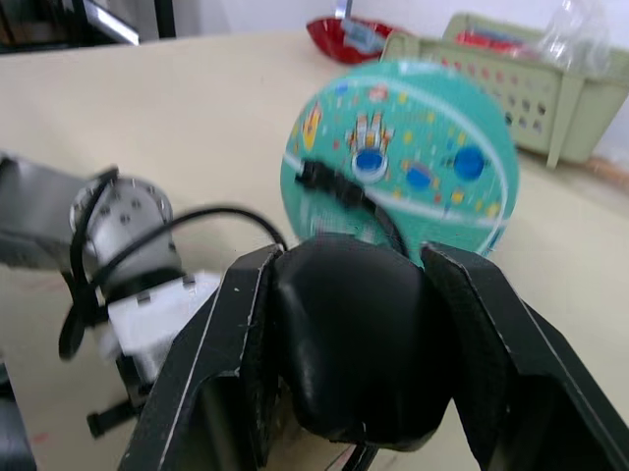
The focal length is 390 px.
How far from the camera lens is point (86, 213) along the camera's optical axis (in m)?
0.219

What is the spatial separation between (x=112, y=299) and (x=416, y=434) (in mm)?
191

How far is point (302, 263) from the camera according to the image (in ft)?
0.255

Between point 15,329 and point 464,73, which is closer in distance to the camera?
point 15,329

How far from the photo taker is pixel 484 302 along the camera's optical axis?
6.5cm

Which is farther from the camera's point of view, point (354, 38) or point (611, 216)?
point (354, 38)

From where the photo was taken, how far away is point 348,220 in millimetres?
243

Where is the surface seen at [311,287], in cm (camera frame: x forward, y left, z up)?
(7.3, 0.1, -1.0)

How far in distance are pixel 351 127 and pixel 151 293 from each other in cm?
14.9

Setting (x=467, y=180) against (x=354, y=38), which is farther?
(x=354, y=38)

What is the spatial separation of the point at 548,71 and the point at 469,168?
32.9cm

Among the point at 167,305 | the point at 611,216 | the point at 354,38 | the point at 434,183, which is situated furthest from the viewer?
the point at 354,38

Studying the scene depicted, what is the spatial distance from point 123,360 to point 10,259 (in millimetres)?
94

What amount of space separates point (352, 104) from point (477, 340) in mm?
206

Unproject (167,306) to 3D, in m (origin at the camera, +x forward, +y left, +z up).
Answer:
(0.177, 0.069, -0.034)

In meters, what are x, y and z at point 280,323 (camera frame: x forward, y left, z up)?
(0.072, 0.007, -0.017)

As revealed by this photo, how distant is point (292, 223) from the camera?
0.924 ft

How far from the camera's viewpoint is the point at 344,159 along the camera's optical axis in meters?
0.237

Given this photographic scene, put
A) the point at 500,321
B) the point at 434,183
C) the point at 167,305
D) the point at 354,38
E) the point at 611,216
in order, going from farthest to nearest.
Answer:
1. the point at 354,38
2. the point at 611,216
3. the point at 434,183
4. the point at 167,305
5. the point at 500,321

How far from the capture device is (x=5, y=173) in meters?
0.215

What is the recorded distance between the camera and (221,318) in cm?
6.5

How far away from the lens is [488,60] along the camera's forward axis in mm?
483

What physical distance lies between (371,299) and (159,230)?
0.161 m
